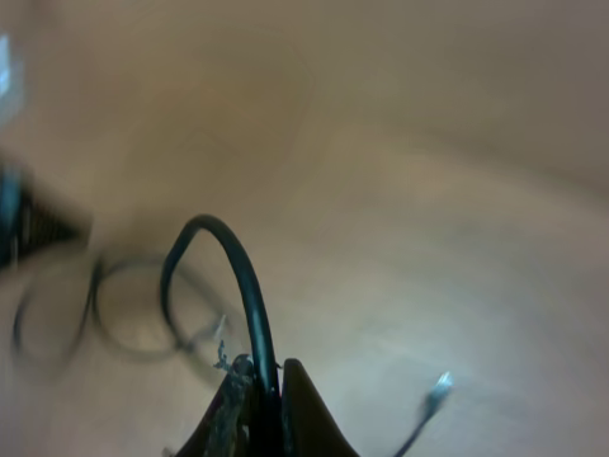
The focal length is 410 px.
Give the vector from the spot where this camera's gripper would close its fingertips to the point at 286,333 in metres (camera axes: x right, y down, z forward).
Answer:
(-0.015, 0.084, 0.373)

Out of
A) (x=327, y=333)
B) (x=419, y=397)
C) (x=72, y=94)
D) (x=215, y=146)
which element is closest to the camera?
(x=419, y=397)

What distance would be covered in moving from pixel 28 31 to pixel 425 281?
86.8 cm

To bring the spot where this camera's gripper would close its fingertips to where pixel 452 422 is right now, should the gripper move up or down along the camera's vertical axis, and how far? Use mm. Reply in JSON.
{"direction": "down", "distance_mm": 155}

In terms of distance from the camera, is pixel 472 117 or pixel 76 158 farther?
pixel 76 158

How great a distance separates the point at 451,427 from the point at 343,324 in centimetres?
14.3

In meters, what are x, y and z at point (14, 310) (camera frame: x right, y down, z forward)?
(-0.392, 0.111, 0.529)

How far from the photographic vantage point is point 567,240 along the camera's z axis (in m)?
0.47

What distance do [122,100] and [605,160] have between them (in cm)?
66.8

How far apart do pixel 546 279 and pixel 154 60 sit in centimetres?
65.7

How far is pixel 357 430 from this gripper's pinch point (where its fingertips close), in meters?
0.37

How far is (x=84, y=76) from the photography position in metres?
0.69

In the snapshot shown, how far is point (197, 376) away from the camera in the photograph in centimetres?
46.3

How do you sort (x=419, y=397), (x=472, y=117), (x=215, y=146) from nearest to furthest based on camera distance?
(x=419, y=397), (x=472, y=117), (x=215, y=146)

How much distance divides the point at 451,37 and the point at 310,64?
8.26 inches

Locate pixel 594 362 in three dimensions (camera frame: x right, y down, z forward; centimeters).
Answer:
(28.1, 13.0, 41.6)

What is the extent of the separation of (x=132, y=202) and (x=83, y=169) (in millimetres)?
115

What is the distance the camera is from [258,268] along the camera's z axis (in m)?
0.50

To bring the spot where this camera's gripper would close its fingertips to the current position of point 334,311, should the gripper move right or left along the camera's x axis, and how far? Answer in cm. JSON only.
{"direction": "right", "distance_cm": 3.9}

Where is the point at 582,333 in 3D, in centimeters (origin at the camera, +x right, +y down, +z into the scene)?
(27.8, 10.5, 42.7)

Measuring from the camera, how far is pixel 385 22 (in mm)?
457

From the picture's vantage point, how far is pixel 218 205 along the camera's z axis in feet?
1.80

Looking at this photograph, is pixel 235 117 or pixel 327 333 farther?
pixel 235 117

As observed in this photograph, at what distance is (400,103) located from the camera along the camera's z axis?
0.56 metres

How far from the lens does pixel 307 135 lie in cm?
57.2

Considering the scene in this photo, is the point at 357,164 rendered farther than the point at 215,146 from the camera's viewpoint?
No

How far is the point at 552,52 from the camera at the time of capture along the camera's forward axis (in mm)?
393
